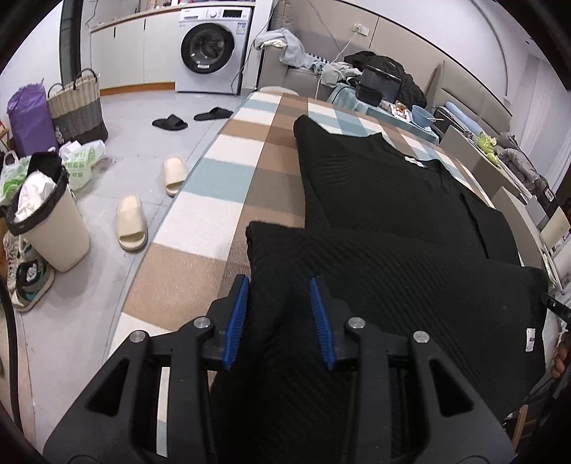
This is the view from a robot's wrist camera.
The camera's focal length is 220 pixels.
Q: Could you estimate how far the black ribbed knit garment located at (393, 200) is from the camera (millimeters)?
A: 253 millimeters
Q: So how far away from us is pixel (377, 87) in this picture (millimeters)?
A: 1098 millimeters
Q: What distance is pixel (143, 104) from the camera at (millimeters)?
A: 1493 millimeters
